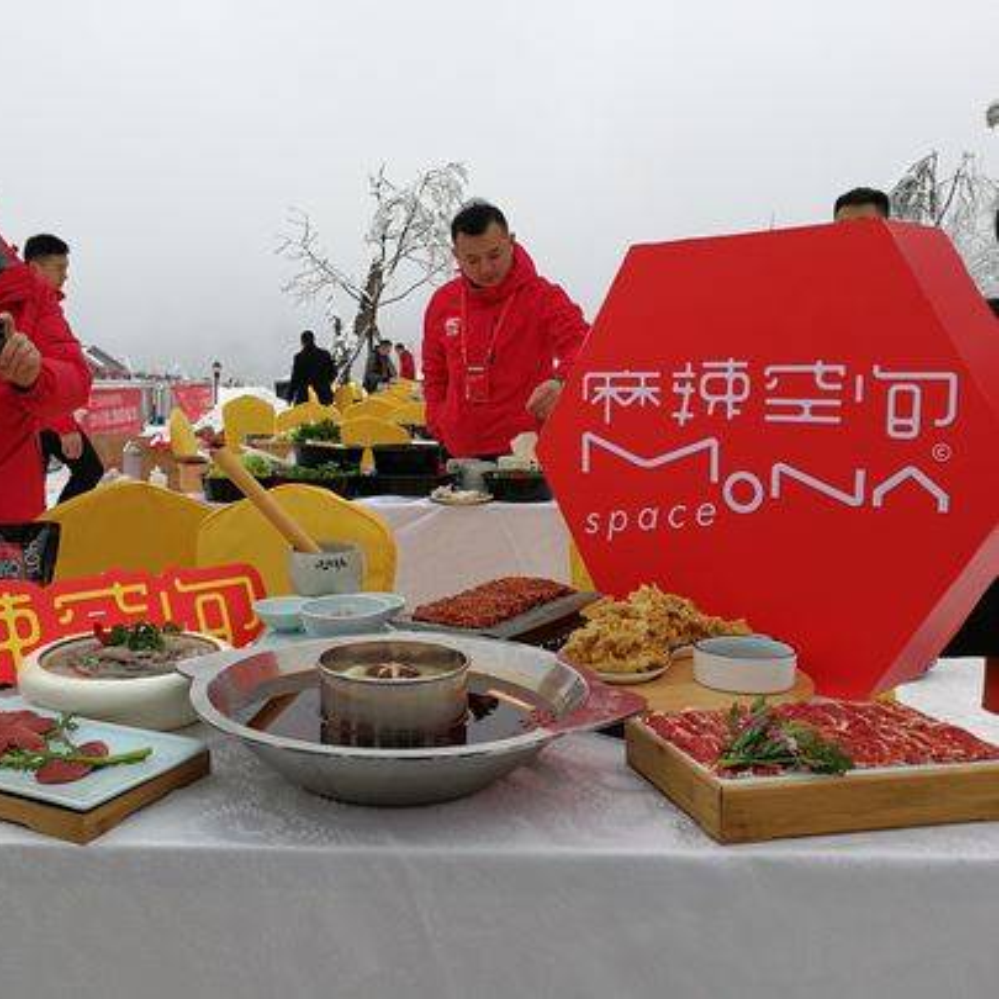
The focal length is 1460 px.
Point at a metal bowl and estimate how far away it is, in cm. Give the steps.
Location: (403, 763)
Endpoints: (196, 709), (635, 714)
Size in the image = √((635 − 196)² + (714 − 709)²) = 439 px
Real size ≈ 42.7 cm
Distance = focal length × real size / size in the image = 1460 × 42.7 / 439 = 142.0 cm
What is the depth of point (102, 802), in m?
1.371
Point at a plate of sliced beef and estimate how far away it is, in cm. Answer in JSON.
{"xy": [33, 751], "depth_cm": 146.8}
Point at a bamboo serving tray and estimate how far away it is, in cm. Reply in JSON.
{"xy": [30, 807], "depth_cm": 138.3}
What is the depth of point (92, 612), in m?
1.964
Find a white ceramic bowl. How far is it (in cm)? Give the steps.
Location: (112, 691)
Endpoints: (18, 682), (188, 699)
Size in the image = √((188 − 18)² + (699 − 682)²) = 171 px
Real size ≈ 18.9 cm
Distance = focal length × real size / size in the image = 1460 × 18.9 / 171 = 161.4 cm
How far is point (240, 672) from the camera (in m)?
1.594
